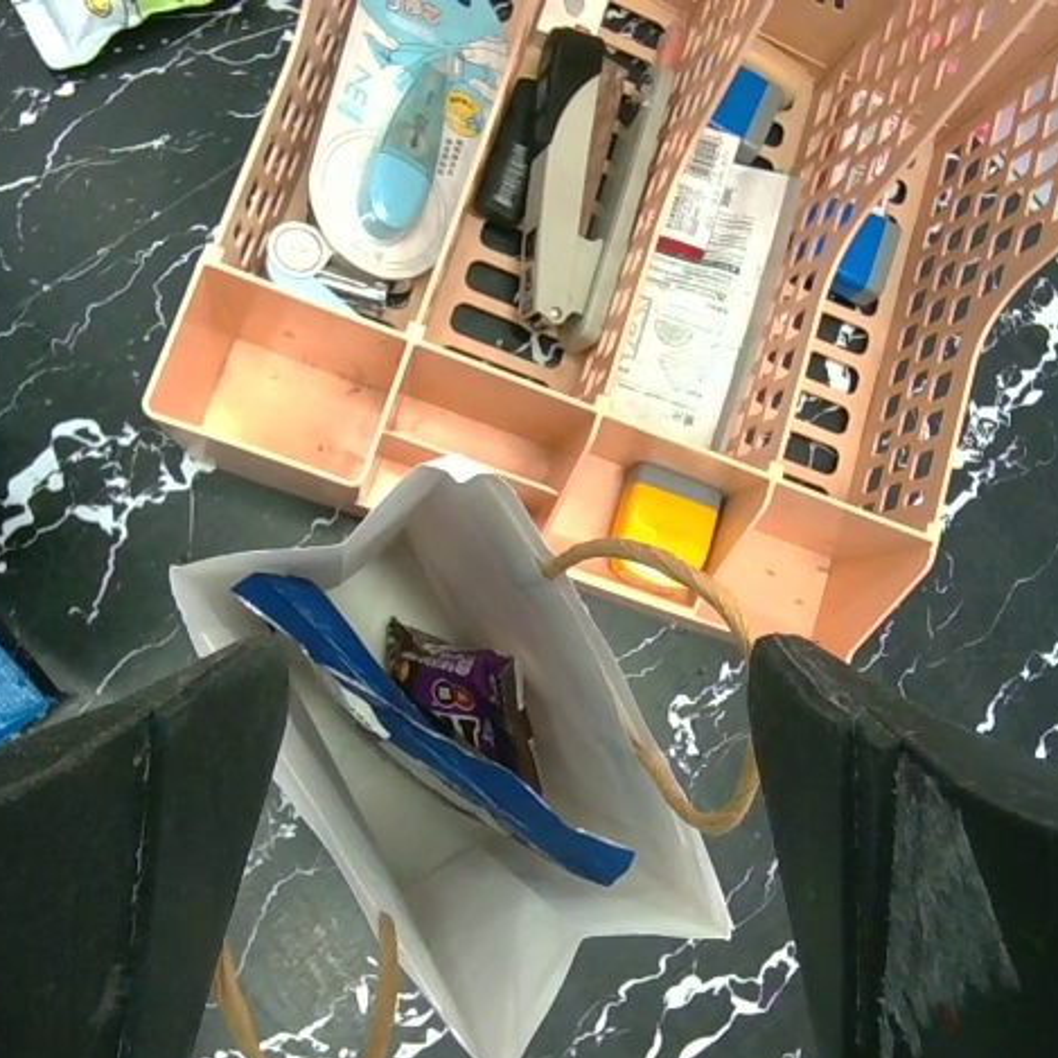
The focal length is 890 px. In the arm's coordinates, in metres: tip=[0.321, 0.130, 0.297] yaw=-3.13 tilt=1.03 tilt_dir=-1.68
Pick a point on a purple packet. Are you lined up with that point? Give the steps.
Purple packet: at (450, 677)
Going straight down, the gripper lands at: (424, 663)
Gap right in the image ≈ 0.009 m
Gap up in the image ≈ -0.005 m
Image right, in the arm's axes = (cos(yaw), sin(yaw)) = (cos(-3.13), sin(-3.13)) = (-1.000, -0.012)
Image up, in the arm's axes = (-sin(yaw), cos(yaw)) = (0.012, -1.000)
Move = gap right * image right + gap up * image up = 0.009 * (-1.000, -0.012) + (-0.005) * (0.012, -1.000) = (-0.009, 0.005) m
Goal = tip + move = (0.321, 0.130) + (-0.009, 0.005) = (0.312, 0.135) m
Distance to move = sqrt((-0.009)^2 + 0.005^2) = 0.010 m
Lined up (within 0.02 m)? 0.010 < 0.02, so yes
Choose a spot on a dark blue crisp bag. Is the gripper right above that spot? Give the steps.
Dark blue crisp bag: at (420, 734)
Going straight down, the gripper lands at: (424, 663)
Gap right in the image ≈ -0.008 m
Gap up in the image ≈ -0.021 m
Image right, in the arm's axes = (cos(yaw), sin(yaw)) = (cos(-3.13), sin(-3.13)) = (-1.000, -0.012)
Image up, in the arm's axes = (-sin(yaw), cos(yaw)) = (0.012, -1.000)
Move = gap right * image right + gap up * image up = -0.008 * (-1.000, -0.012) + (-0.021) * (0.012, -1.000) = (0.008, 0.021) m
Goal = tip + move = (0.321, 0.130) + (0.008, 0.021) = (0.329, 0.151) m
Distance to move = sqrt(0.008^2 + 0.021^2) = 0.022 m
Lined up (within 0.02 m)? 0.022 >= 0.02, so no
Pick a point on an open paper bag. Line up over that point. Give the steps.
Open paper bag: at (522, 903)
Going straight down, the gripper lands at: (424, 663)
Gap right in the image ≈ 0.028 m
Gap up in the image ≈ -0.078 m
Image right, in the arm's axes = (cos(yaw), sin(yaw)) = (cos(-3.13), sin(-3.13)) = (-1.000, -0.012)
Image up, in the arm's axes = (-sin(yaw), cos(yaw)) = (0.012, -1.000)
Move = gap right * image right + gap up * image up = 0.028 * (-1.000, -0.012) + (-0.078) * (0.012, -1.000) = (-0.029, 0.078) m
Goal = tip + move = (0.321, 0.130) + (-0.029, 0.078) = (0.292, 0.208) m
Distance to move = sqrt((-0.029)^2 + 0.078^2) = 0.083 m
Already lined up (within 0.02 m)? 0.083 >= 0.02, so no
